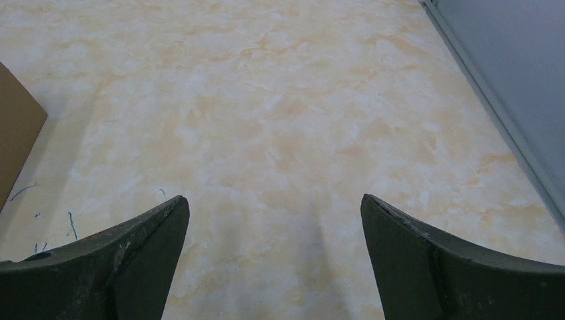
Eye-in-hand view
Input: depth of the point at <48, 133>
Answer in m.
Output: 0.25 meters
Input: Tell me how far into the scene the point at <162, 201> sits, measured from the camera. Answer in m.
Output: 0.22 meters
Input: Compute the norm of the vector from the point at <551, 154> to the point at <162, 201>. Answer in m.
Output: 0.35 meters
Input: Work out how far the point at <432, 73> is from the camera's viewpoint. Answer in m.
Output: 0.32 meters
